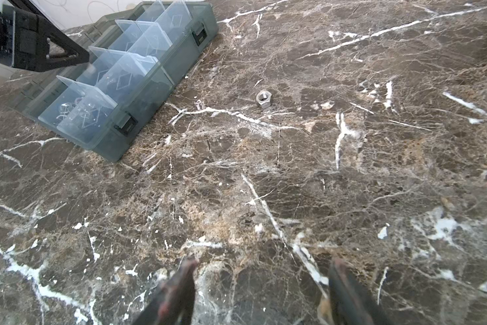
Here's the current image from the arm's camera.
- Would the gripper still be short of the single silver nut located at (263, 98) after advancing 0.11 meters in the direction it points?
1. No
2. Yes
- 2.
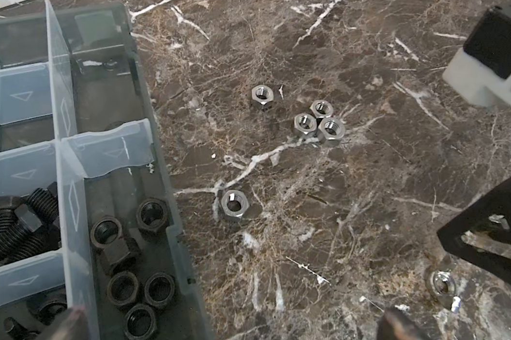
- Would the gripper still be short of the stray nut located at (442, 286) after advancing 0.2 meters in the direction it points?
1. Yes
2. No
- 2.
